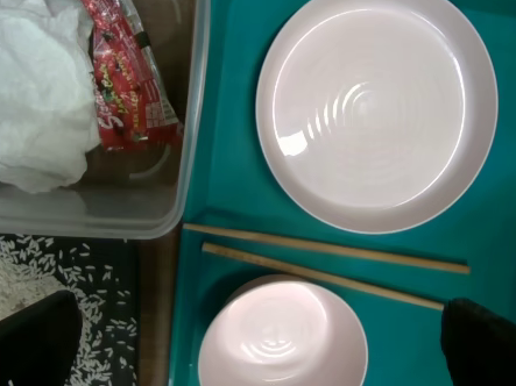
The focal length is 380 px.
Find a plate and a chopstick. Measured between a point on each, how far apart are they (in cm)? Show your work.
Plate: at (376, 86), depth ≈ 29.6 cm
Chopstick: at (253, 236), depth ≈ 29.6 cm
Difference across the image ≈ 15.2 cm
Depth difference = 29.6 − 29.6 = 0.0 cm
Straight-line distance = √(difference across the image² + depth difference²) = √(15.2² + 0.0²) = 15.2 cm
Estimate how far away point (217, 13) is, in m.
0.272
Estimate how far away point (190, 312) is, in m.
0.299
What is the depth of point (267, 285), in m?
0.285
